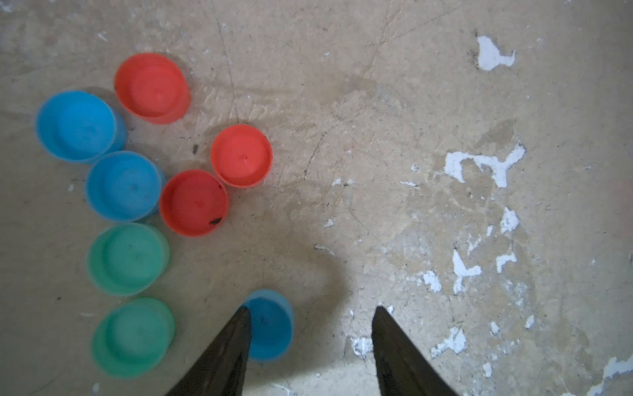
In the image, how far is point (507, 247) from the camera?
0.441 ft

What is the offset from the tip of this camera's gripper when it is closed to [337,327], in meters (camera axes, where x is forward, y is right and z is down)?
(0.015, 0.012, 0.011)

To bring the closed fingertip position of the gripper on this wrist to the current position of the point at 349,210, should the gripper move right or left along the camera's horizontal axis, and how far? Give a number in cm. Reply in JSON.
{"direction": "right", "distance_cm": 1.9}

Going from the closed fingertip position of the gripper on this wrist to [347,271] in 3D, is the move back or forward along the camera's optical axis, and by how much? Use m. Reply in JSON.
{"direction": "forward", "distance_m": 0.017}

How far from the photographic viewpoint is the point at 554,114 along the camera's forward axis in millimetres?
148

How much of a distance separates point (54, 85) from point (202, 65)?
2.28 inches

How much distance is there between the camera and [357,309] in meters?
0.113

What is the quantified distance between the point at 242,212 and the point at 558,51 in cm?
23.1

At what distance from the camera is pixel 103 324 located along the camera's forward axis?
85 millimetres

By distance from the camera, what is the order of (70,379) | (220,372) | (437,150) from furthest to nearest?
1. (437,150)
2. (70,379)
3. (220,372)

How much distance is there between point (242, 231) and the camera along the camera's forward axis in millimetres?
103

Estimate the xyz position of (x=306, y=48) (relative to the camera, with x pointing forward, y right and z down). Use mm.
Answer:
(114, -4, -71)

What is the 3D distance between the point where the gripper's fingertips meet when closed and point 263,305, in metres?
0.024

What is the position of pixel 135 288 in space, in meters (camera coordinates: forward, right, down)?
(0.089, -0.072, 0.036)

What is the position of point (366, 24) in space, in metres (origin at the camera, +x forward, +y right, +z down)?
(0.122, 0.029, -0.088)

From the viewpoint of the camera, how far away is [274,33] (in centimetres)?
11.1

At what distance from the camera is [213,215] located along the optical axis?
9.8 cm

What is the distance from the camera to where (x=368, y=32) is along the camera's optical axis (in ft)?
0.402

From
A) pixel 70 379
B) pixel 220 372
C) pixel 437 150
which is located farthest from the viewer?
pixel 437 150

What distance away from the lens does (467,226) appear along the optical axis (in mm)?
129

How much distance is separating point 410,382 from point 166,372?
0.097m

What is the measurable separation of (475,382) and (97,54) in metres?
0.243

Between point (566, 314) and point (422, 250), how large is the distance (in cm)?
11.2

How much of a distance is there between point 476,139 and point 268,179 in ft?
0.411

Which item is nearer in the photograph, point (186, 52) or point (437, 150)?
point (186, 52)

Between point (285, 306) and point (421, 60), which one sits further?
point (421, 60)
